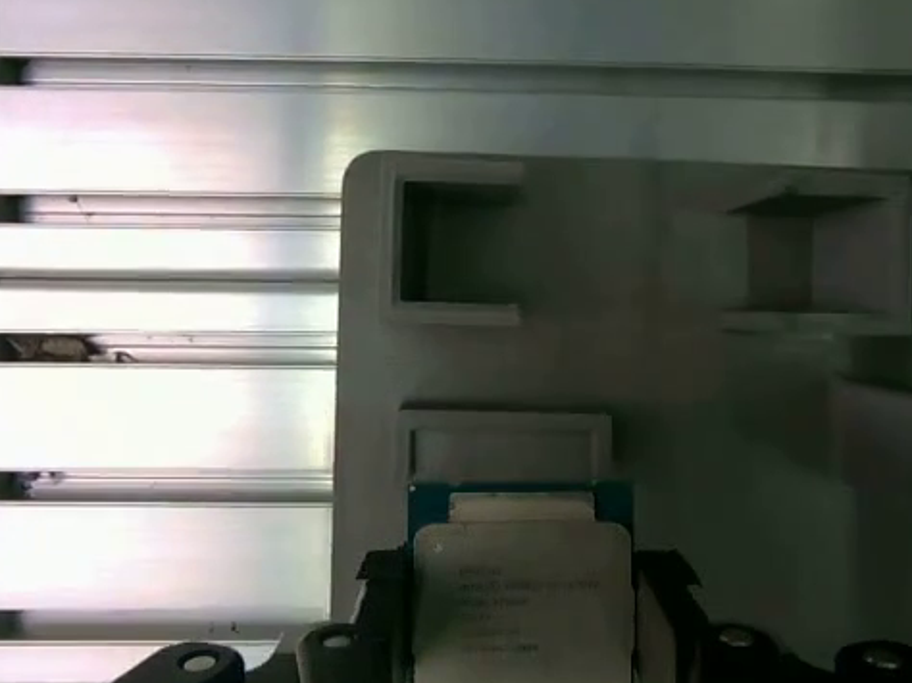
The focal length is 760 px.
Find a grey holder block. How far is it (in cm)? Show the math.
Position in the image: (420, 191)
Endpoints: (450, 324), (452, 160)
Apparent size = √((452 − 450)² + (324 − 160)²) = 164 px
Actual size ≈ 3.8 cm
Depth = focal length × actual size / apparent size = 760 × 3.8 / 164 = 17.6 cm
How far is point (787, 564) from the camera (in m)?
0.217
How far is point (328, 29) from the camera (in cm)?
22.0
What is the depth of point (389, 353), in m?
0.213
